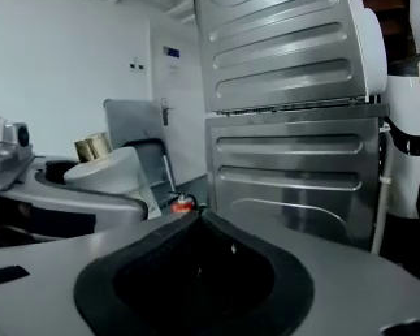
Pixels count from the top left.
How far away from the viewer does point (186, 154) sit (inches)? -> It's 99.9in away.
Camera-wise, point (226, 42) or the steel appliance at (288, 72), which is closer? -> The steel appliance at (288, 72) is closer.
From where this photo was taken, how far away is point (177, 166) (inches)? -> Roughly 95.2in from the viewpoint.
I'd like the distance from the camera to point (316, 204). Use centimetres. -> Depth: 49.6cm.
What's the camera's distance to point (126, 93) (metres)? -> 1.770m, roughly.
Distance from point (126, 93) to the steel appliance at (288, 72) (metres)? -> About 1.768m, straight-line.
